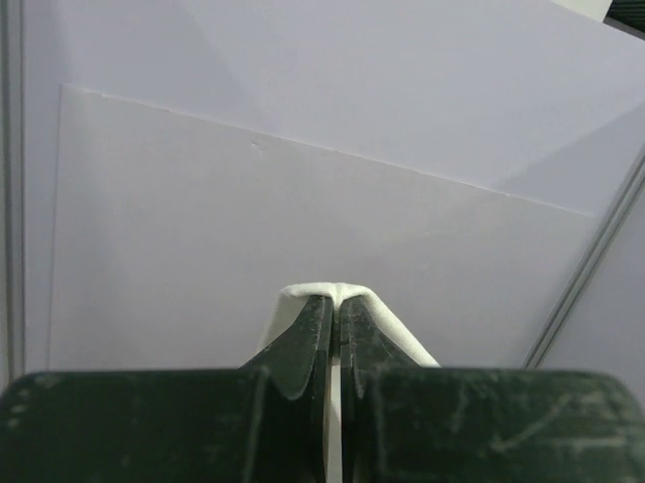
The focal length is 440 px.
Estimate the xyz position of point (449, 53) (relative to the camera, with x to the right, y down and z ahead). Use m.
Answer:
(0.227, -0.333, 0.760)

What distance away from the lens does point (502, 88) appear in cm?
80.7

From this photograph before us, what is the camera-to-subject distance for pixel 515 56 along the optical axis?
0.785m

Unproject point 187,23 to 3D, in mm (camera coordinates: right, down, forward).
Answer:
(-202, -330, 663)

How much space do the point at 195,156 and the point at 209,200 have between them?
8.4cm

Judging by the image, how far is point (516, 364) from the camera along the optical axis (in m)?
1.172

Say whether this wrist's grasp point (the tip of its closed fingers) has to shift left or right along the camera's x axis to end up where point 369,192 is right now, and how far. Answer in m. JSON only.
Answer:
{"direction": "right", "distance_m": 0.089}

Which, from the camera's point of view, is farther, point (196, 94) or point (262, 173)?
point (262, 173)

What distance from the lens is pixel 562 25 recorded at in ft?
2.545

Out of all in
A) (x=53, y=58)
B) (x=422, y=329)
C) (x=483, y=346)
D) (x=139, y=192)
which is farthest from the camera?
(x=483, y=346)

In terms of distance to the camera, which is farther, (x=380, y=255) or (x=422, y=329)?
(x=422, y=329)

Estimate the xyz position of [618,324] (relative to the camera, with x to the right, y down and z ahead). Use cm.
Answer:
(67.4, 18.9, 95.3)

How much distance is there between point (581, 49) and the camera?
31.63 inches

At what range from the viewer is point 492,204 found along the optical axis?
0.923m

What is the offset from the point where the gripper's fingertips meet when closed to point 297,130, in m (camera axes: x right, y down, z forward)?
(-0.046, -0.215, 0.621)

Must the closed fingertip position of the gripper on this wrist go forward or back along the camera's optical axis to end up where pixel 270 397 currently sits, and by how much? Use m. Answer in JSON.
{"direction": "back", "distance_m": 0.108}

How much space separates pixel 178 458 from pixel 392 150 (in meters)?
0.828

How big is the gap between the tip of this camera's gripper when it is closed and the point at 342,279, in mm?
785

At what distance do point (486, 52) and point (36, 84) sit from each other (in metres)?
0.737

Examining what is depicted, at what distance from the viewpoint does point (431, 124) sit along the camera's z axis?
813 mm

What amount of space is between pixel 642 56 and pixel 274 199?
785mm

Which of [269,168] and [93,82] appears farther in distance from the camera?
[269,168]

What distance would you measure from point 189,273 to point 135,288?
105 millimetres

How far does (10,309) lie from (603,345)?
1.227 metres

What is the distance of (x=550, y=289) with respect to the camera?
42.15 inches

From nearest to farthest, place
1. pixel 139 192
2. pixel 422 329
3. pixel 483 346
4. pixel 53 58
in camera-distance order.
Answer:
pixel 53 58, pixel 139 192, pixel 422 329, pixel 483 346

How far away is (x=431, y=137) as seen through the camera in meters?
0.826
